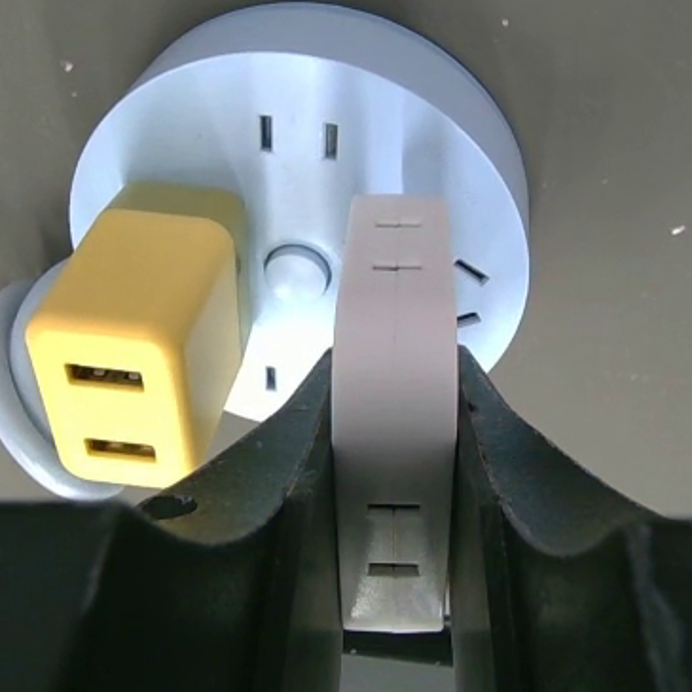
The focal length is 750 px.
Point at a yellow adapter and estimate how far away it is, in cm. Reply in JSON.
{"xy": [139, 332], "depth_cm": 11.6}
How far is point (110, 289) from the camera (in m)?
0.120
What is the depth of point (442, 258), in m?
0.112
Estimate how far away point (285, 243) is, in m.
0.157
